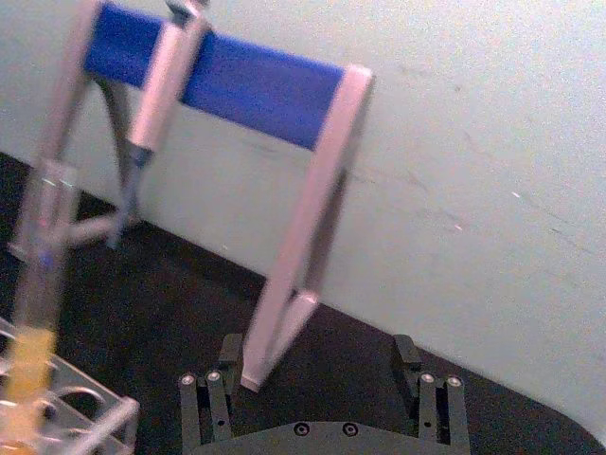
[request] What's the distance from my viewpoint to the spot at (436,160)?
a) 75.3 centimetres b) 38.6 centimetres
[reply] b
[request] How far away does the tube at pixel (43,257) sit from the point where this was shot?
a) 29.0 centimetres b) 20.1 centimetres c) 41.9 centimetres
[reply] b
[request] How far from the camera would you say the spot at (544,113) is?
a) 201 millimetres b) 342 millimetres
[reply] b
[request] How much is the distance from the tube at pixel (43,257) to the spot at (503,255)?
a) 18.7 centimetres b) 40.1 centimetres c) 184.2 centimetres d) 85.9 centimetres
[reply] b
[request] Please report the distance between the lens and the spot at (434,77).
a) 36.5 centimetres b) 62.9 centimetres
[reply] a
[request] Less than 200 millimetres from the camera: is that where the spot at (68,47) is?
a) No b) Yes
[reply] a
